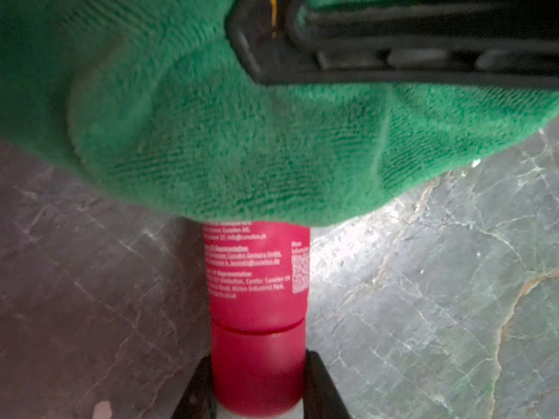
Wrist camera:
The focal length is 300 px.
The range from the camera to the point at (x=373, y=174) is 8.5cm.
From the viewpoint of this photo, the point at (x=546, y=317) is 13.6cm away.
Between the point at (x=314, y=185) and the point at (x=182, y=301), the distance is 6.0cm.
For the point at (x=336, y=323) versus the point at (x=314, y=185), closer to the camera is the point at (x=314, y=185).
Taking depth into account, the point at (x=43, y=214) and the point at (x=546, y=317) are 19.7cm apart.
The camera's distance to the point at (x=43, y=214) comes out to 8.8cm.
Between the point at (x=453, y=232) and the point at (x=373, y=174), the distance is 5.7cm.
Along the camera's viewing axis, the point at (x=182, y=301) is 10.1cm out.
